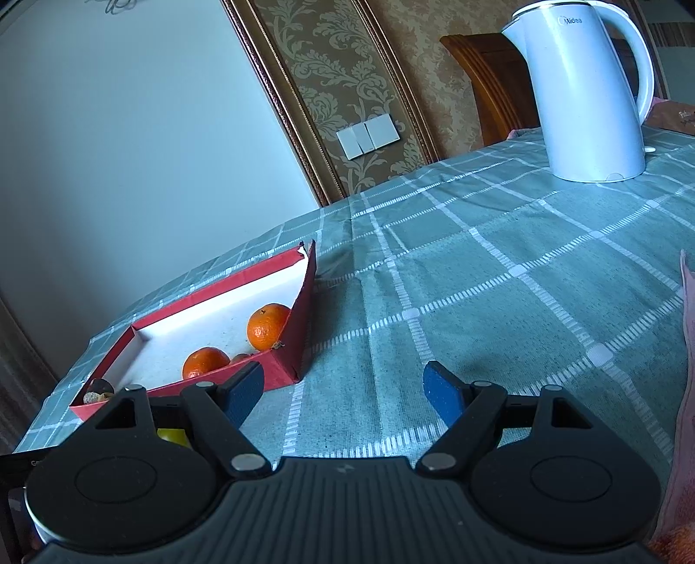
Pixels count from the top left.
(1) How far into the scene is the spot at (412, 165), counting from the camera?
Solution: About 0.911 m
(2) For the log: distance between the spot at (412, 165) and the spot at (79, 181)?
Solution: About 1.053 m
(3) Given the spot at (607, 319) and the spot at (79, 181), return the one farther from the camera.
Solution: The spot at (79, 181)
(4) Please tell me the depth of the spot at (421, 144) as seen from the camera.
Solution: About 0.894 m
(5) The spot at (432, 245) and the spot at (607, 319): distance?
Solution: About 0.194 m
